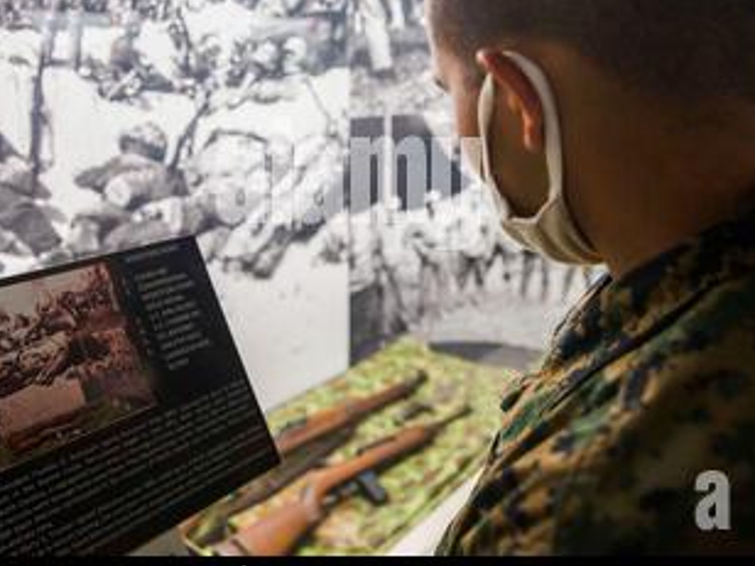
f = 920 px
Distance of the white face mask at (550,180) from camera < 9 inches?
No.
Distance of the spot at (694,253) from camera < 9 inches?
No.
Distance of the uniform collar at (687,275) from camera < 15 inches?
No.
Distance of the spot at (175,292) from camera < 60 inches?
Yes.
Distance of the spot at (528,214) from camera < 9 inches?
No.
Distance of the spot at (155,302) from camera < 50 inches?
Yes.
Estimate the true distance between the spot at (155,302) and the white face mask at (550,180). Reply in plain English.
Going straight from the spot at (155,302) to the white face mask at (550,180) covers 11.5 inches.
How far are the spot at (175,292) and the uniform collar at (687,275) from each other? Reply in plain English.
The distance of the spot at (175,292) from the uniform collar at (687,275) is about 14.0 inches.
